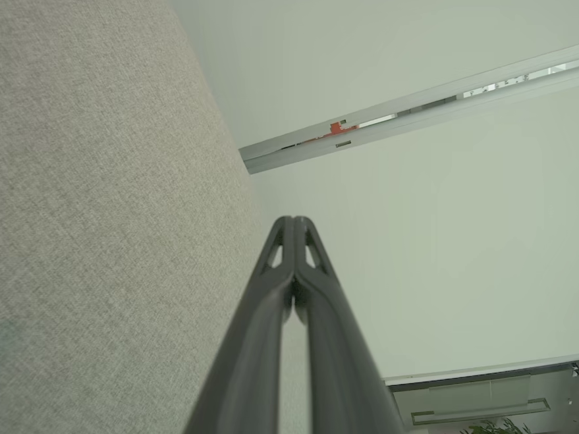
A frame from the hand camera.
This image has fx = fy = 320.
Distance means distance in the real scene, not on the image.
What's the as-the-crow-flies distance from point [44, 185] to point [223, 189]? 19cm
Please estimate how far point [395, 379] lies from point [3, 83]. 130cm
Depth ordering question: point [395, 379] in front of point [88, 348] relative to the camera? no
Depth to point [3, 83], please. 15cm
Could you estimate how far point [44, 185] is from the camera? 16cm
